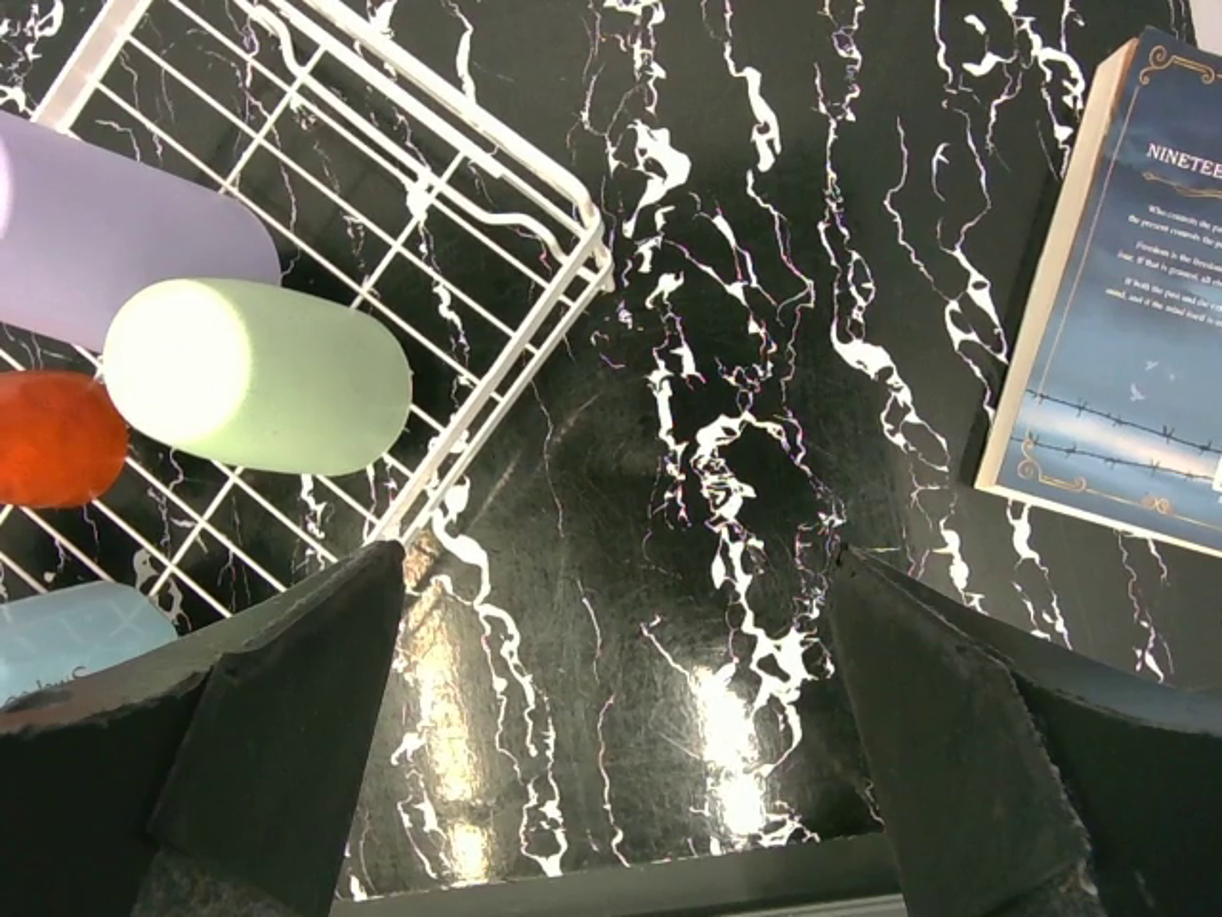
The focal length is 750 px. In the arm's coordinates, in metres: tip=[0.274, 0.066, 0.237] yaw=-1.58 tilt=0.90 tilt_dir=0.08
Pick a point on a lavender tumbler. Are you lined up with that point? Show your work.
Lavender tumbler: at (100, 224)
Where the gripper would land if lowered vertically: (666, 518)
Gap right in the picture ≈ -0.189 m
Gap up in the picture ≈ 0.107 m
Picture right, in the arm's axes = (cos(yaw), sin(yaw)) = (cos(-1.58), sin(-1.58)) = (-0.009, -1.000)
Picture up, in the arm's axes = (-sin(yaw), cos(yaw)) = (1.000, -0.009)
Move = gap right × picture right + gap up × picture up = -0.189 × (-0.009, -1.000) + 0.107 × (1.000, -0.009) = (0.109, 0.188) m
Target = tip + move = (0.274, 0.066) + (0.109, 0.188) = (0.383, 0.254) m
Distance to move = √(0.109² + 0.188²) = 0.217 m
Lined up (within 0.02 m)? 0.217 ≥ 0.02, so no
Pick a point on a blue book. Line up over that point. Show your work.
Blue book: at (1104, 434)
Where the gripper would land if lowered vertically: (666, 518)
Gap right in the picture ≈ 0.199 m
Gap up in the picture ≈ 0.039 m
Picture right, in the arm's axes = (cos(yaw), sin(yaw)) = (cos(-1.58), sin(-1.58)) = (-0.009, -1.000)
Picture up, in the arm's axes = (-sin(yaw), cos(yaw)) = (1.000, -0.009)
Move = gap right × picture right + gap up × picture up = 0.199 × (-0.009, -1.000) + 0.039 × (1.000, -0.009) = (0.037, -0.199) m
Target = tip + move = (0.274, 0.066) + (0.037, -0.199) = (0.311, -0.133) m
Distance to move = √(0.037² + (-0.199)²) = 0.202 m
Lined up to begin with (within 0.02 m)? 0.202 ≥ 0.02, so no
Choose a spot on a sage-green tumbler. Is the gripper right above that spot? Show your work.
Sage-green tumbler: at (249, 373)
Where the gripper would land if lowered vertically: (666, 518)
Gap right in the picture ≈ -0.123 m
Gap up in the picture ≈ 0.052 m
Picture right, in the arm's axes = (cos(yaw), sin(yaw)) = (cos(-1.58), sin(-1.58)) = (-0.009, -1.000)
Picture up, in the arm's axes = (-sin(yaw), cos(yaw)) = (1.000, -0.009)
Move = gap right × picture right + gap up × picture up = -0.123 × (-0.009, -1.000) + 0.052 × (1.000, -0.009) = (0.053, 0.123) m
Target = tip + move = (0.274, 0.066) + (0.053, 0.123) = (0.327, 0.189) m
Distance to move = √(0.053² + 0.123²) = 0.134 m
Lined up (within 0.02 m)? 0.134 ≥ 0.02, so no
